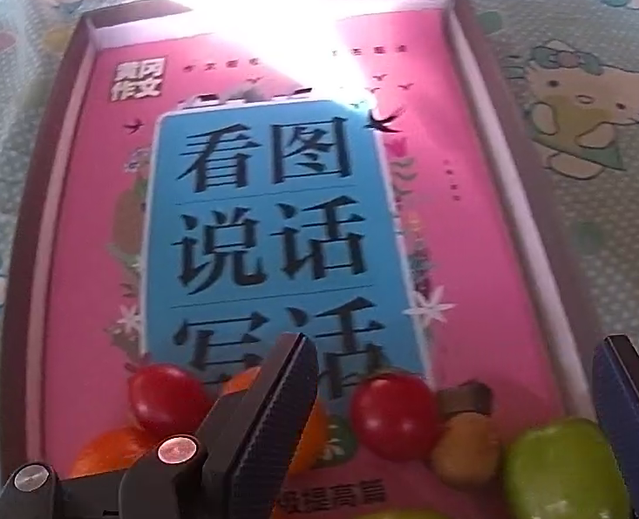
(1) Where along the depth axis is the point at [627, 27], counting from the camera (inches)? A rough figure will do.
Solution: 12
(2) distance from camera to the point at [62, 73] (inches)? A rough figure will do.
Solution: 10
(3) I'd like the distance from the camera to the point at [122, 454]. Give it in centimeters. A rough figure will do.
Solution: 16
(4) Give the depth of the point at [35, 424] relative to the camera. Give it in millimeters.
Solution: 188
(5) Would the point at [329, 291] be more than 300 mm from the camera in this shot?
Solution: No
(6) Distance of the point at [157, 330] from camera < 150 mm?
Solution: No
